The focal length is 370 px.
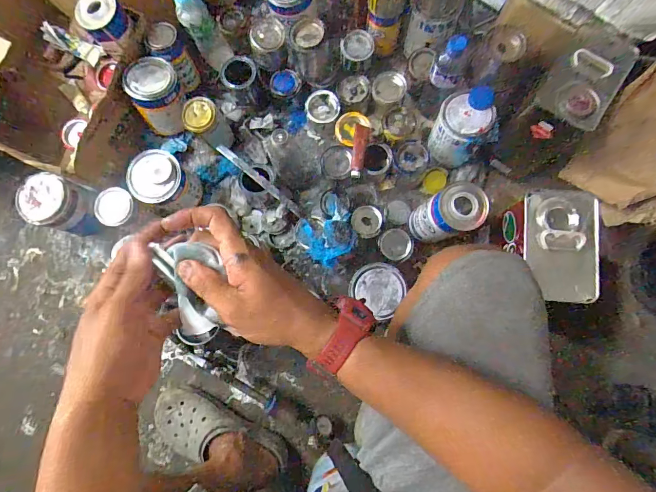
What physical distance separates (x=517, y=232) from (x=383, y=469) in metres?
0.387

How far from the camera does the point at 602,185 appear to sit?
671 millimetres

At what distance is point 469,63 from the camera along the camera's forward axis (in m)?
0.723

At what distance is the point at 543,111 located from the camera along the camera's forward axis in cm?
63.1

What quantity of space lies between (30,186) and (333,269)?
0.615 m

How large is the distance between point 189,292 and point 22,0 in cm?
94.9

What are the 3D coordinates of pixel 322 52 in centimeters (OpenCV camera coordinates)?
(-1.1, -39.3, 75.9)

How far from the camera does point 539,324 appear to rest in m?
0.341

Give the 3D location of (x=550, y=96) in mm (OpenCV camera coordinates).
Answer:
(370, -249, 622)

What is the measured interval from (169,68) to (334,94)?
340mm

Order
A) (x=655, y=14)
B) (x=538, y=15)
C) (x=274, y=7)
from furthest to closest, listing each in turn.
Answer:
(x=274, y=7) > (x=538, y=15) > (x=655, y=14)

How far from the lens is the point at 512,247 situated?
22.87 inches

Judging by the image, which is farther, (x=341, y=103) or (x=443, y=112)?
(x=341, y=103)

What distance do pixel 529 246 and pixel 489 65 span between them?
0.356 meters

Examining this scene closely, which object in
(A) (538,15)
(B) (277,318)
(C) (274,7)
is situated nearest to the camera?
(B) (277,318)

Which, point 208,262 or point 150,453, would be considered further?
point 150,453

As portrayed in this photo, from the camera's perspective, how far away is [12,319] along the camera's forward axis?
2.701ft

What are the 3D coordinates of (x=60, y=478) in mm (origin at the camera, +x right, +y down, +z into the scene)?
(-190, 166, 266)

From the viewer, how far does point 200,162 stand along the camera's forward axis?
0.831 metres

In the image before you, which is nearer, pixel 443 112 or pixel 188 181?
pixel 443 112

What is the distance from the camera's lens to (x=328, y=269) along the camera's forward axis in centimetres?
80.8

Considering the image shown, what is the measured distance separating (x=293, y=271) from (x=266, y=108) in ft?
1.183

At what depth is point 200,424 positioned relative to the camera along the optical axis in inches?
28.20
